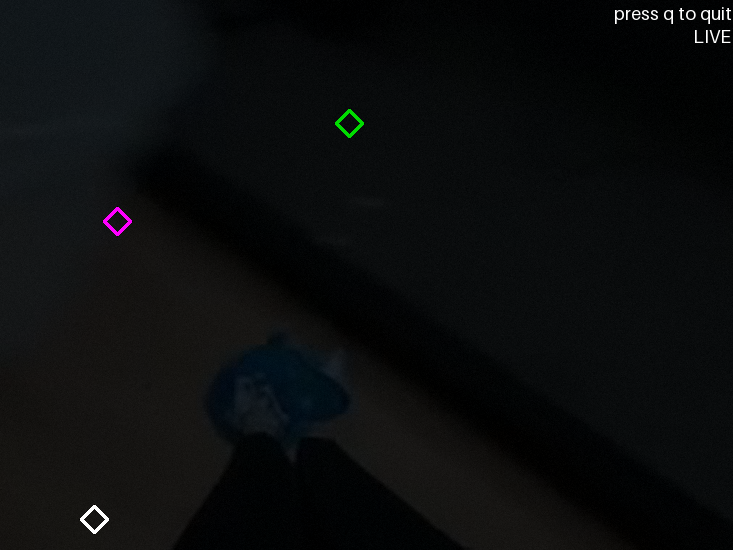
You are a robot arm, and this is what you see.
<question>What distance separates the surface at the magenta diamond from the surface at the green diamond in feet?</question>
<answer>5.7 ft</answer>
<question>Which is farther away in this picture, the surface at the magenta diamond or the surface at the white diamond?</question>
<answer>the surface at the magenta diamond</answer>
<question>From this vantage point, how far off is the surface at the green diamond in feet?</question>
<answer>6.9 ft</answer>
